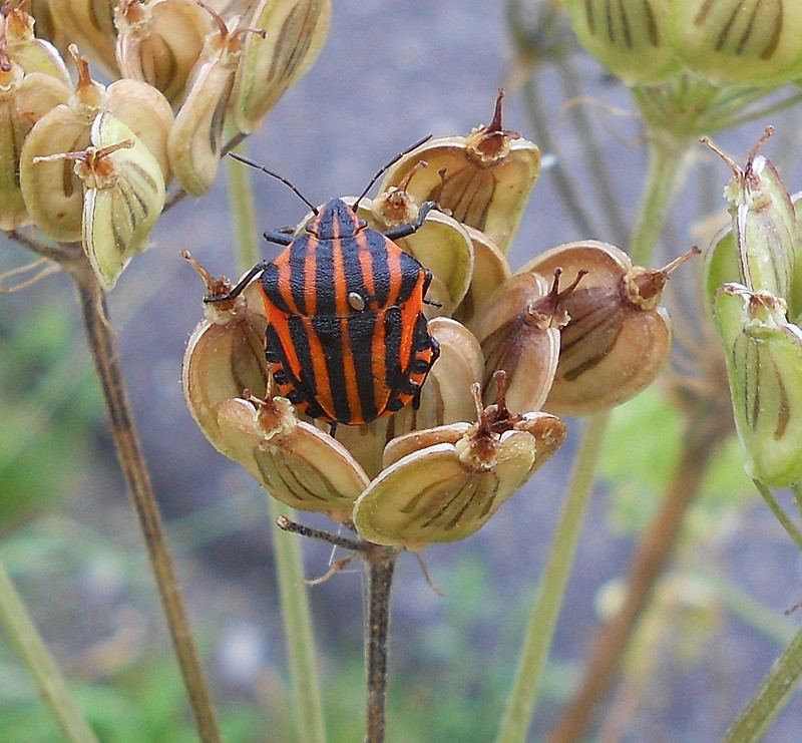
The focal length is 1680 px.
**the depth at the brown seed pod seen at [608, 327]? No need to be exact.**
3 inches

**Tell me the distance between the camera and the spot at [312, 300].
A) 2 inches
B) 3 inches**
B

**please estimate depth for the striped shield bug seen at [345, 313]
A) 3 inches
B) 2 inches
C) 5 inches
D) 1 inch**
A

**What's the camera depth reading for the umbel of seed pods seen at [420, 348]?
A) 2 inches
B) 3 inches**
B

**If I drew a straight line from the spot at [21, 148] to the dried seed pod seen at [455, 479], how long would it be? No need to be exact.**
1 inch

